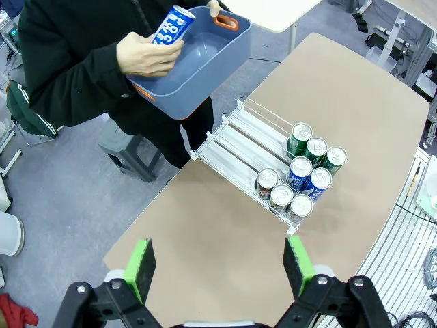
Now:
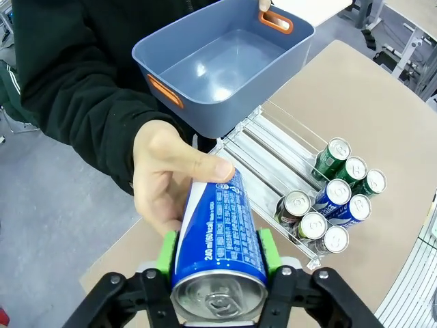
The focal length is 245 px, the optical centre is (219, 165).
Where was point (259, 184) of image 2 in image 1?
[244, 167]
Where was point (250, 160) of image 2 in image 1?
[235, 148]
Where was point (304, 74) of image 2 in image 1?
[281, 69]
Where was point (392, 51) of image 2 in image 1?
[385, 32]
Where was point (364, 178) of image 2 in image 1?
[325, 154]
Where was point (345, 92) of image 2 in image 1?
[318, 81]
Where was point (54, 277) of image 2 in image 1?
[80, 273]
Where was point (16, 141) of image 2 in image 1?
[33, 153]
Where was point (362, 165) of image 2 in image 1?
[323, 144]
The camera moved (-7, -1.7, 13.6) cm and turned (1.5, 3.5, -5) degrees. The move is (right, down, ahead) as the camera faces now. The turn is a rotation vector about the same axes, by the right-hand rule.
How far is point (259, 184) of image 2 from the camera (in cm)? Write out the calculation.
Match in image 1: (244, 167)
Lens distortion: small
With the camera's turn undone = (244, 167) rotated by (-1.5, -3.5, 5) degrees = (228, 175)
Disparity in x = 228 - 259 = -31 px
Pixels from centre = 228 - 219 = 9 px
Depth = (focal length * move right - pixels from centre * move ahead) / disparity = (245 * (-7) - 9 * 13.6) / (-31) = (-1715 - 122.4) / (-31) = -1837.4 / (-31) = 59.3 cm
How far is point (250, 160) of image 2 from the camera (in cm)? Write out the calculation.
Match in image 1: (235, 148)
Lens distortion: small
With the camera's turn undone = (235, 148) rotated by (-1.5, -3.5, 5) degrees = (221, 155)
Disparity in x = 221 - 250 = -29 px
Pixels from centre = 221 - 219 = 2 px
Depth = (focal length * move right - pixels from centre * move ahead) / disparity = (245 * (-7) - 2 * 13.6) / (-29) = (-1715 - 27.2) / (-29) = -1742.2 / (-29) = 60.1 cm
